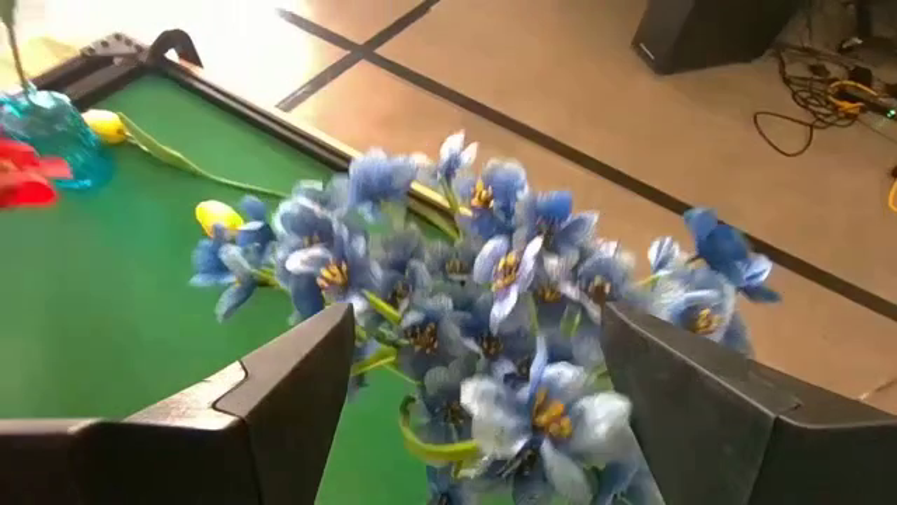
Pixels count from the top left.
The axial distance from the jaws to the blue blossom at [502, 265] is 4.0 cm.
